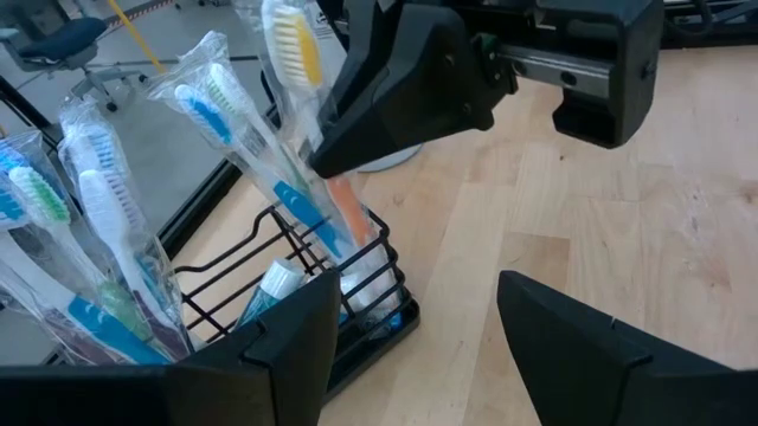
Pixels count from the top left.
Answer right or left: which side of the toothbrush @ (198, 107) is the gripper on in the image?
right
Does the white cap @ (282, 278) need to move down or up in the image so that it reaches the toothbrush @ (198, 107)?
up
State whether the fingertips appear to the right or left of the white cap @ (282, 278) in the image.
right
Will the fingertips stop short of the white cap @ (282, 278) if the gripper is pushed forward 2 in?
Yes
